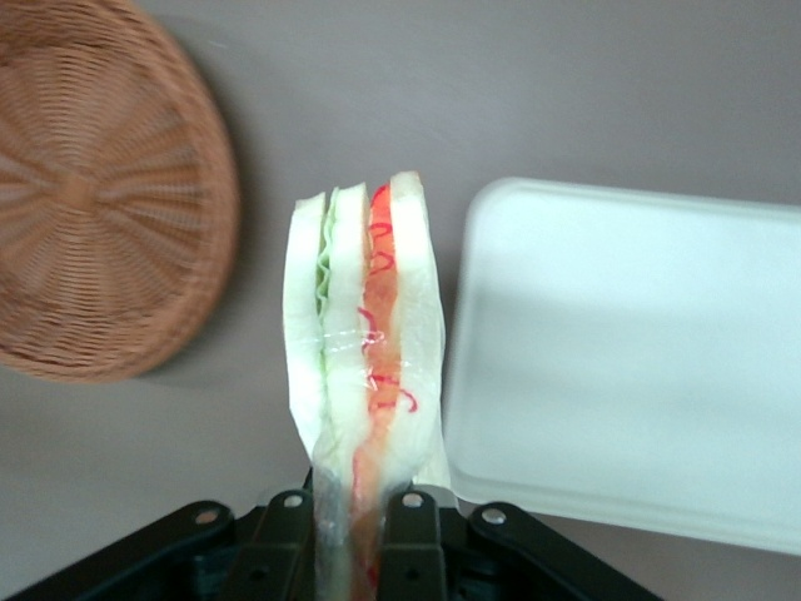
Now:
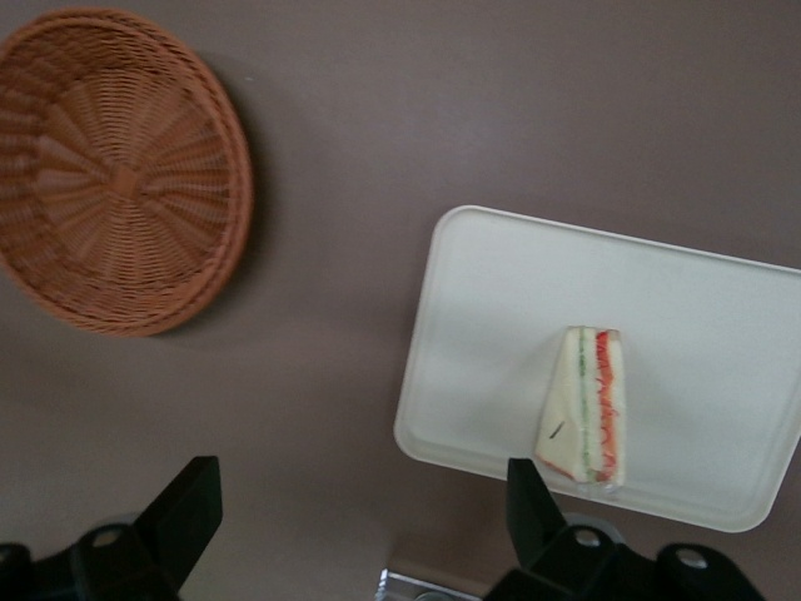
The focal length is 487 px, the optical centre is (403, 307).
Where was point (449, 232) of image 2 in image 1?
[490, 218]
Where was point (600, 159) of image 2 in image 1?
[678, 107]
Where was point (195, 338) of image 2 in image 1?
[185, 374]
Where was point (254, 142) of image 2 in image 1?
[234, 125]
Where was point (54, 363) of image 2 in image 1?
[19, 417]
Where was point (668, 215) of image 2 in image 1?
[772, 172]
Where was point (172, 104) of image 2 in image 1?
[124, 86]
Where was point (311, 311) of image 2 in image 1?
hidden
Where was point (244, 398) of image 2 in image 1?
[252, 441]
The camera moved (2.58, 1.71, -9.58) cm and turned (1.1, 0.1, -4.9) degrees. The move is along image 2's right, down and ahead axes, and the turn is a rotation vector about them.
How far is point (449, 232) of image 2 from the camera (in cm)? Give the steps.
In image 1: (490, 218)
Lens distortion: small
Corrected for the turn = (490, 218) rotated by (-1.1, -0.1, 4.9) degrees = (496, 235)
Parallax in x = 496 - 449 = 47 px
Pixels from centre = 496 - 403 = 93 px
Depth = (focal length * move right - pixels from centre * move ahead) / parallax = (487 * 2.58 - 93 * (-9.58)) / 47 = (1256.46 - (-890.94)) / 47 = 2147.4 / 47 = 45.7 cm
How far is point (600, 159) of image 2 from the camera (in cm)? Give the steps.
In image 1: (678, 107)
Lens distortion: small
Corrected for the turn = (678, 107) rotated by (-1.1, -0.1, 4.9) degrees = (690, 142)
Parallax in x = 690 - 600 = 90 px
Pixels from centre = 690 - 403 = 287 px
Depth = (focal length * move right - pixels from centre * move ahead) / parallax = (487 * 2.58 - 287 * (-9.58)) / 90 = (1256.46 - (-2749.46)) / 90 = 4005.92 / 90 = 44.5 cm
